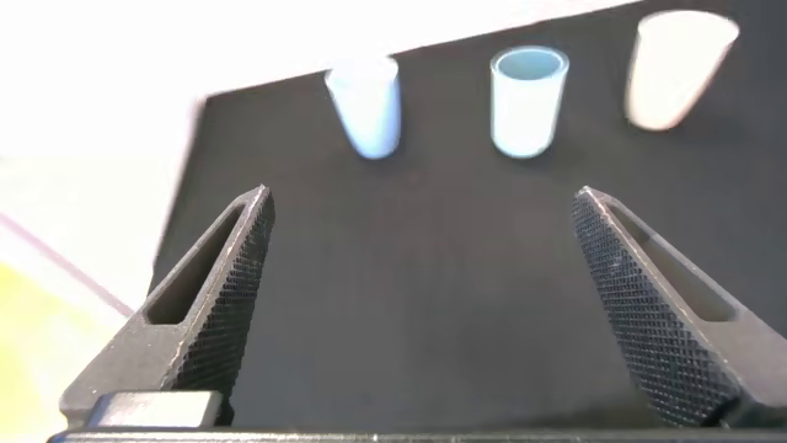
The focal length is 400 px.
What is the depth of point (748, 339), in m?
0.071
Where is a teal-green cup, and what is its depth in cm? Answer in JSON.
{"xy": [529, 101], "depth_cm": 39.2}
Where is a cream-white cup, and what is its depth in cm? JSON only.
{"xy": [675, 68], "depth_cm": 38.3}
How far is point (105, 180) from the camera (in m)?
0.416
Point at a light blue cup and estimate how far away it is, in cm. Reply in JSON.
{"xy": [367, 105], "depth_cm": 43.3}
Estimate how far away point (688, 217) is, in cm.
36.3
